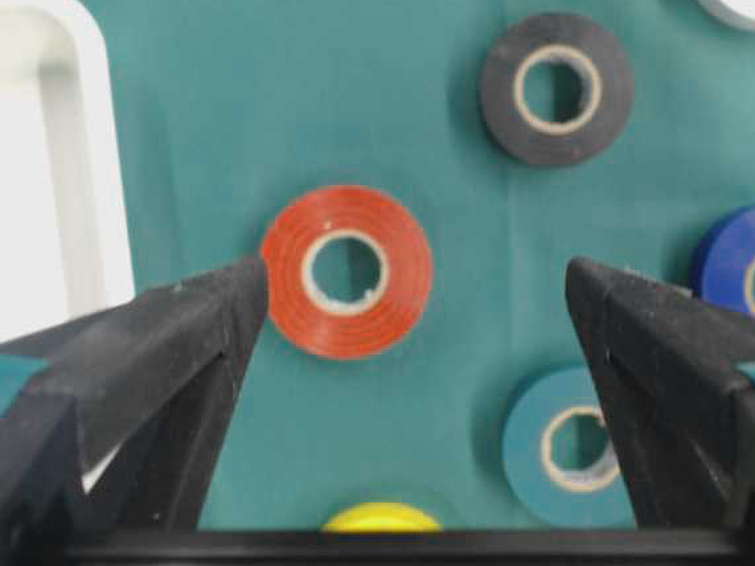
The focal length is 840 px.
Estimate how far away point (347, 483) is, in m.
0.385
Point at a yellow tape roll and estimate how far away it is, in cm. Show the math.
Position in the image: (374, 516)
Endpoints: (333, 517), (431, 517)
Size in pixels = 431 − 333 = 98 px
Real size ≈ 4.4 cm
Distance = focal length × real size / size in pixels = 840 × 4.4 / 98 = 37.7 cm
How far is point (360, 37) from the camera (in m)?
0.378
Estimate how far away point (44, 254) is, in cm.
37.4
